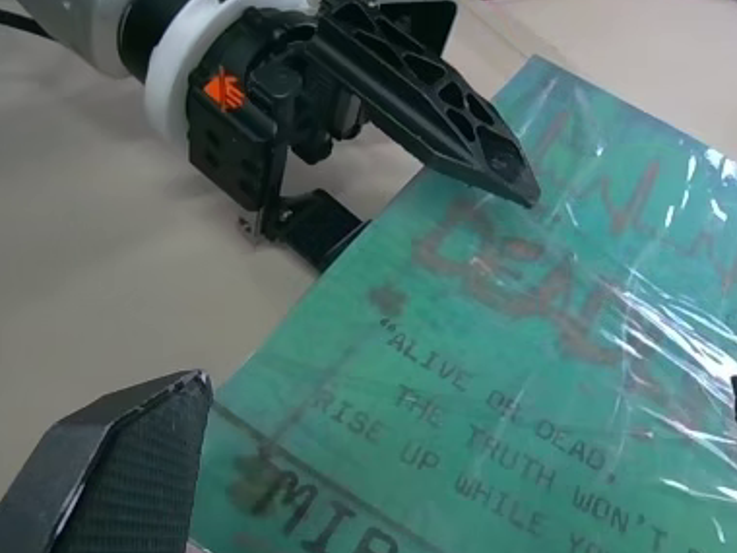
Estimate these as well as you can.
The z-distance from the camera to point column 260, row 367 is 157 millimeters.
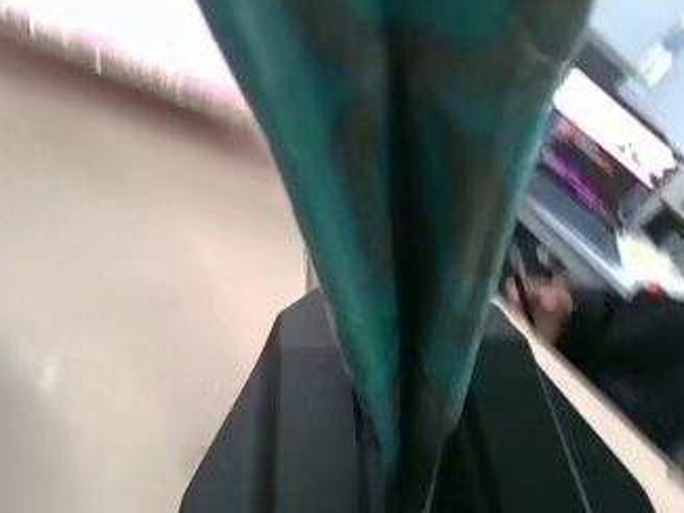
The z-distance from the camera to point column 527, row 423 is 67 millimeters.
